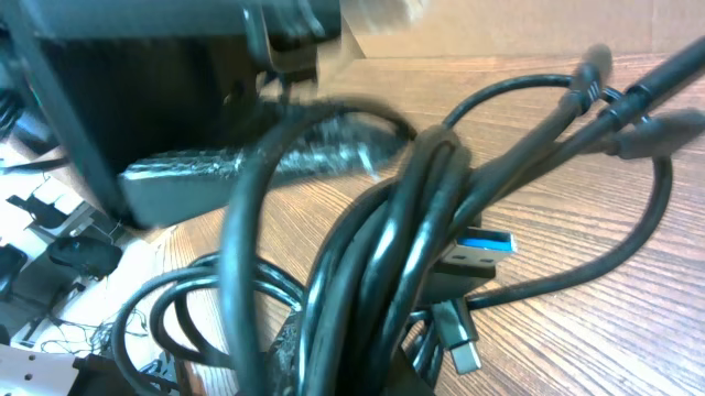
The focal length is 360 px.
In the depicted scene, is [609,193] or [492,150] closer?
[609,193]

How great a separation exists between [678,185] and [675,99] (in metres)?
0.128

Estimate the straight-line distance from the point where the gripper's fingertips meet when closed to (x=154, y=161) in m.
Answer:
0.073

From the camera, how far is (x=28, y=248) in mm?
2932

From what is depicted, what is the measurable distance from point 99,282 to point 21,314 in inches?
22.57

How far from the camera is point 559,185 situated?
1.335 ft

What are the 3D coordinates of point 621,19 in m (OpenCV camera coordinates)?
(0.355, -0.232, 0.462)

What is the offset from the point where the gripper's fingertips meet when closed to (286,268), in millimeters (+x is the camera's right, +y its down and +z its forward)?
(-99, 80, 470)

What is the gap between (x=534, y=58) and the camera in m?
0.588

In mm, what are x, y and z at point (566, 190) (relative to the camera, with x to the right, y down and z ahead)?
(243, -6, 398)

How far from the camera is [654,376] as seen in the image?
0.260 metres

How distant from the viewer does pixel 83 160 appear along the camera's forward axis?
99mm

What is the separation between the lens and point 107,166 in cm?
9.6

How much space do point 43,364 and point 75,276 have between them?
11.703 feet

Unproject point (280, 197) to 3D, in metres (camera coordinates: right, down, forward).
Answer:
(-0.141, 0.002, 0.728)

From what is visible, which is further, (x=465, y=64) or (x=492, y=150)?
(x=465, y=64)

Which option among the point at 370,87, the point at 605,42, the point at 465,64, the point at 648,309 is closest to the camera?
the point at 648,309

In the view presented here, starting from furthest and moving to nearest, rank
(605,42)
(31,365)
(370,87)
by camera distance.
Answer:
1. (370,87)
2. (605,42)
3. (31,365)

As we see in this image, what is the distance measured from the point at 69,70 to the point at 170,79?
0.026 m

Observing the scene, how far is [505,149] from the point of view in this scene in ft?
1.610

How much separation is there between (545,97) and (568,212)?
0.217 meters

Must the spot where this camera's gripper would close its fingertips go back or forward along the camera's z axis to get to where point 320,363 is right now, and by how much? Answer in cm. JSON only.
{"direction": "back", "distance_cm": 3.0}

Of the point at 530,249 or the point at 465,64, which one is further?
the point at 465,64

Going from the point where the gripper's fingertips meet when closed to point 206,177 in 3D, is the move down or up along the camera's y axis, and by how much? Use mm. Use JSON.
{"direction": "up", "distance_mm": 40}

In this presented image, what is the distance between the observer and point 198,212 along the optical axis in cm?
10.2

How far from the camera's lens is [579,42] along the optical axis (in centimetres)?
52.4

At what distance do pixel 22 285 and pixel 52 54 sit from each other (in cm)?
392.0
